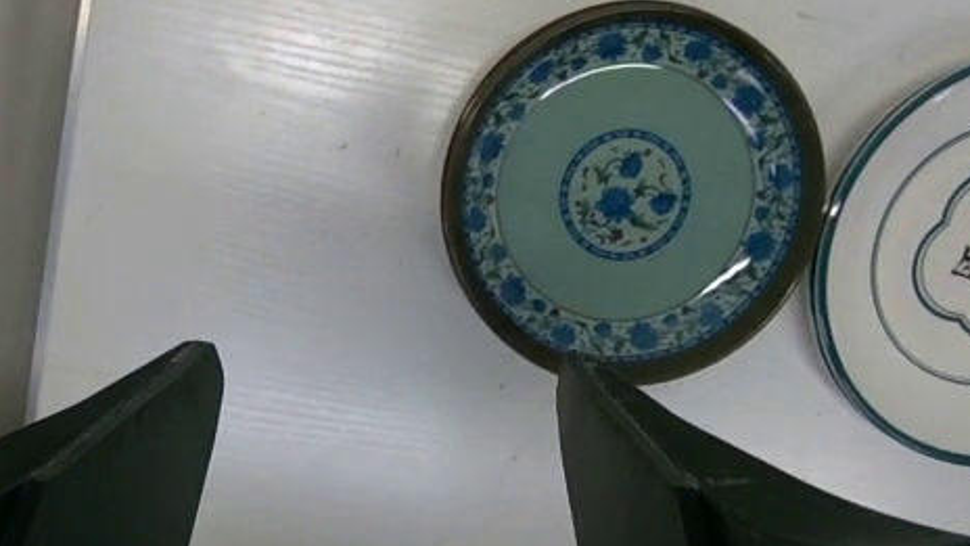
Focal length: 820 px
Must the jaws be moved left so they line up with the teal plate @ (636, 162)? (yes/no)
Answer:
No.
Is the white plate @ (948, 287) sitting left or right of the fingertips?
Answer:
Right.
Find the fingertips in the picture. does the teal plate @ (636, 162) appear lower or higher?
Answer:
Higher.
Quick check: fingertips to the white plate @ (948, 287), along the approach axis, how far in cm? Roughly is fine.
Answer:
14 cm.
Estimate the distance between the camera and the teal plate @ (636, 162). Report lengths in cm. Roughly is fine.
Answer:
33 cm.
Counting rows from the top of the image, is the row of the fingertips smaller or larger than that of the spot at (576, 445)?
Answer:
Smaller.
